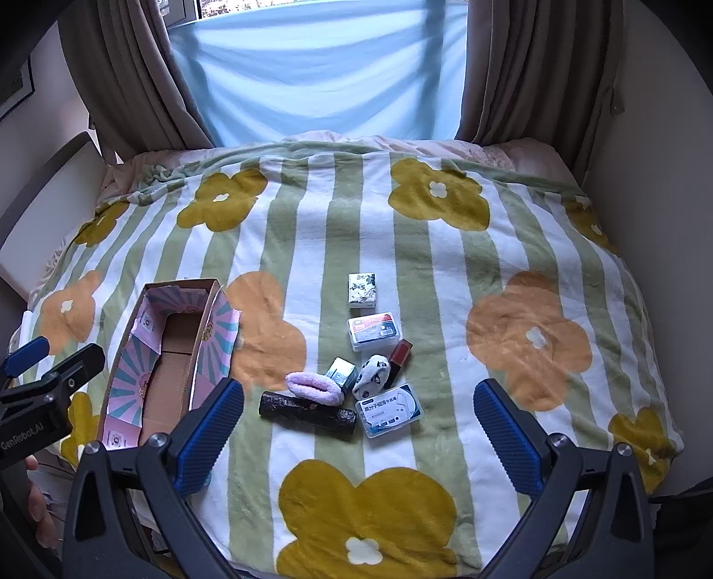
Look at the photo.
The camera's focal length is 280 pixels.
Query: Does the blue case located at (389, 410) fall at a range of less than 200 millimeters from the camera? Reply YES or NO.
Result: NO
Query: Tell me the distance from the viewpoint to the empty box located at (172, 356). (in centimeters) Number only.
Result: 42.1
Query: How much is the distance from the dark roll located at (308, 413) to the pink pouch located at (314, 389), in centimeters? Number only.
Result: 4.0
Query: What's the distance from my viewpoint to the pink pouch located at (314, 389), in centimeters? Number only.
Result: 37.3
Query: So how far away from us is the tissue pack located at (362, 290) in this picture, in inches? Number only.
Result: 18.9
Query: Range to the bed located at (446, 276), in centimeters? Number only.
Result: 50.3
